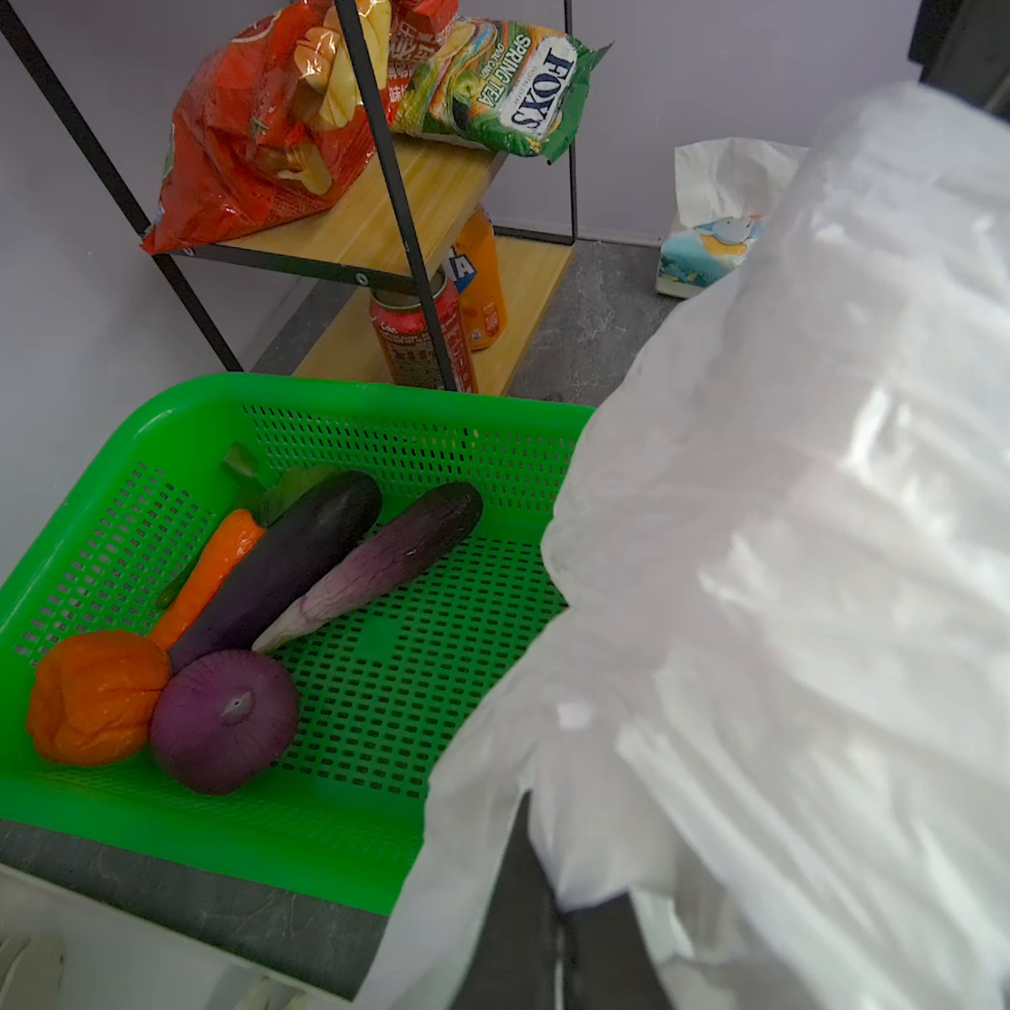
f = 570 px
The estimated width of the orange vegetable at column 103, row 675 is 6 centimeters.
